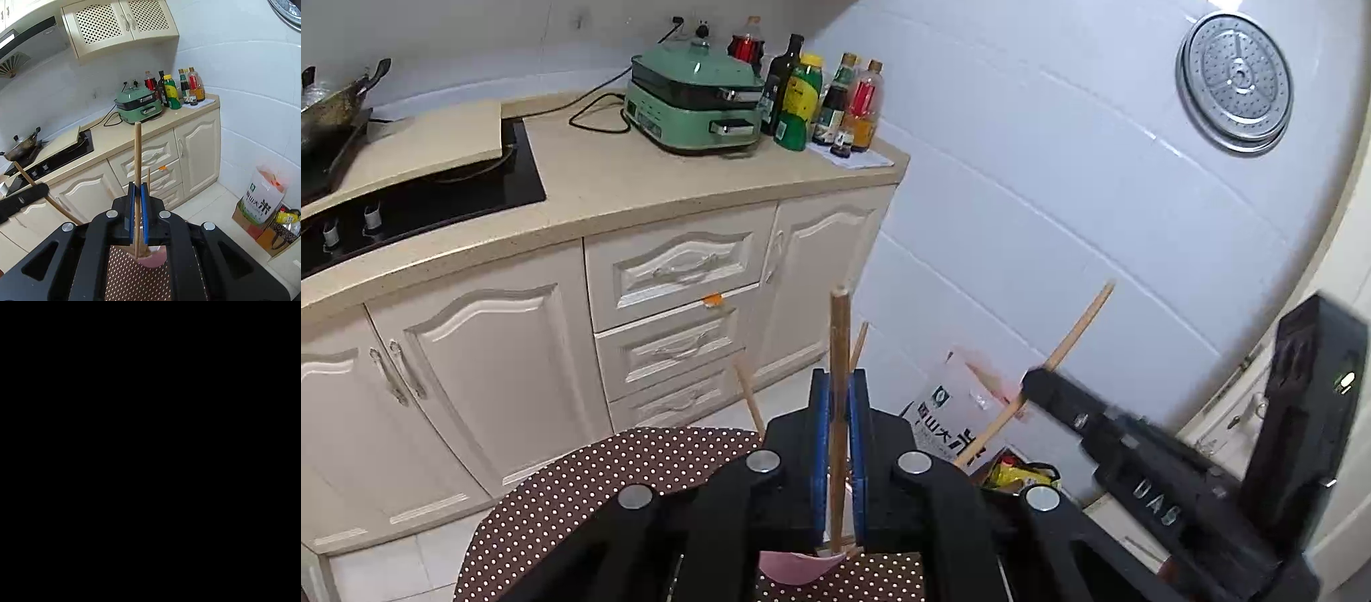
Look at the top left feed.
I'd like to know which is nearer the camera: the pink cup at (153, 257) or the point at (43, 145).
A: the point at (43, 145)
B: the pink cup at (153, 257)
B: the pink cup at (153, 257)
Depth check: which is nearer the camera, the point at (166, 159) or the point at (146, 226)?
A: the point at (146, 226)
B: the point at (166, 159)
A: the point at (146, 226)
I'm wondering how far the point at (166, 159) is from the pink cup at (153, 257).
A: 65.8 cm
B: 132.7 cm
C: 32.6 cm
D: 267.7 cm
A: 65.8 cm
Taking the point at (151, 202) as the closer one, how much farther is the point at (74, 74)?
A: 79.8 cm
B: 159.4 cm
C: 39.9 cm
A: 79.8 cm
